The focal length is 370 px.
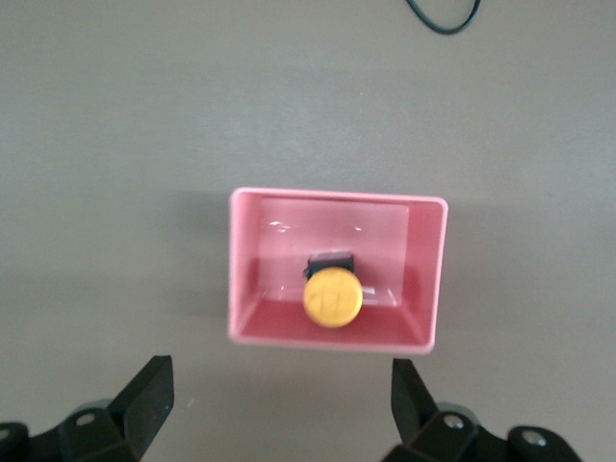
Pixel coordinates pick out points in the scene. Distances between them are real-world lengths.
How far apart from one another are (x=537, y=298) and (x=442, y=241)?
14.7 cm

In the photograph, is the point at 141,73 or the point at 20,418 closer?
the point at 141,73

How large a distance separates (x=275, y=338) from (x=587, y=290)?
10.85 inches

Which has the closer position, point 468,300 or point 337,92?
point 337,92

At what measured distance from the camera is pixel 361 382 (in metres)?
0.341

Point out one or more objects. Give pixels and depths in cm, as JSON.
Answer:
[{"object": "pink box", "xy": [390, 245], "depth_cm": 32.0}, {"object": "brown table", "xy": [116, 145], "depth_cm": 31.5}, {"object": "yellow button", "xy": [332, 297], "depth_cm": 24.5}]

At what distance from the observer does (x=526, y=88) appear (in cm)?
30.1

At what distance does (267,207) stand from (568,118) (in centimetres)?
26.0

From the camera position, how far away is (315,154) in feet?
1.025

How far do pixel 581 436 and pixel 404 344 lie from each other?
0.227m

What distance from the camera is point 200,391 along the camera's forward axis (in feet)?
1.135

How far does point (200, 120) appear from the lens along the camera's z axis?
0.311m

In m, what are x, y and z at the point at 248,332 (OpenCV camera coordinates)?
(-0.045, 0.073, 0.273)

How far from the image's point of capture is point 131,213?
323 mm

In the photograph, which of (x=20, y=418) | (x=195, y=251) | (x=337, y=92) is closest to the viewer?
(x=337, y=92)

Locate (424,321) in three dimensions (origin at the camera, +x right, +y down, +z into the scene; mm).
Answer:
(83, 65, 271)

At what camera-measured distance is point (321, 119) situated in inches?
12.14

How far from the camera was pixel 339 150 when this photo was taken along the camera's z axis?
31.1 centimetres
